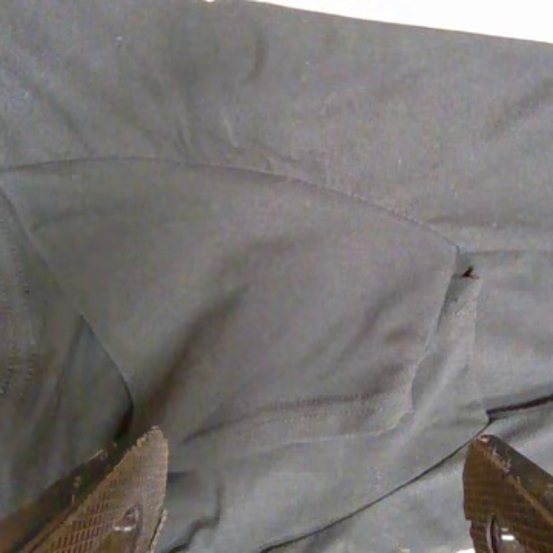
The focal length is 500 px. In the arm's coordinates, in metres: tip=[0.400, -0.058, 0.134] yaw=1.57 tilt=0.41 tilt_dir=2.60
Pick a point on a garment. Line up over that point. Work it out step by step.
Garment: pixel (334, 240)
Going straight down, the gripper lands at: (249, 318)
Error right in the picture: about 0.039 m
Error up in the picture: about 0.036 m
Picture right, in the arm's axes = (cos(yaw), sin(yaw)) = (cos(1.57), sin(1.57)) = (0.001, 1.000)
Picture up, in the arm's axes = (-sin(yaw), cos(yaw)) = (-1.000, 0.001)
Move = error right * picture right + error up * picture up = 0.039 * (0.001, 1.000) + 0.036 * (-1.000, 0.001) = (-0.036, 0.039) m
Goal = tip + move = (0.400, -0.058) + (-0.036, 0.039) = (0.364, -0.019) m
Length of the move = sqrt((-0.036)^2 + 0.039^2) = 0.053 m
Already lined up (within 0.02 m)? 0.053 >= 0.02, so no
